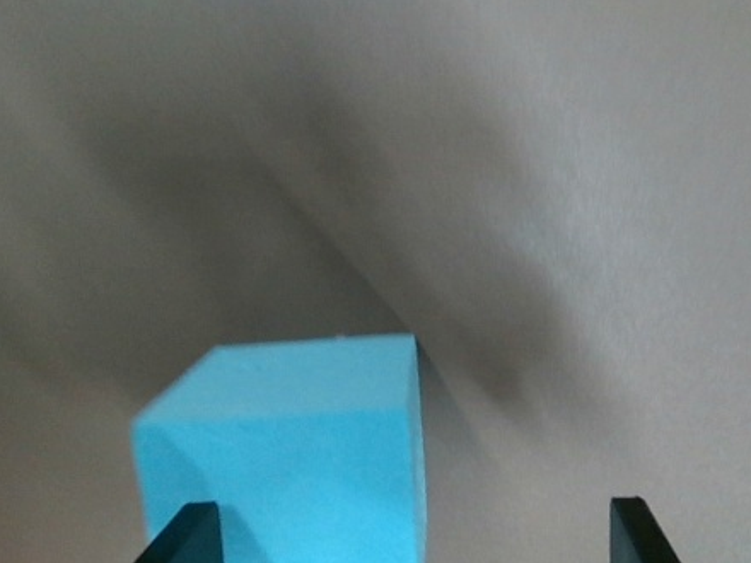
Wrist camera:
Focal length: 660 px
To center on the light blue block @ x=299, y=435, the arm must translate left.
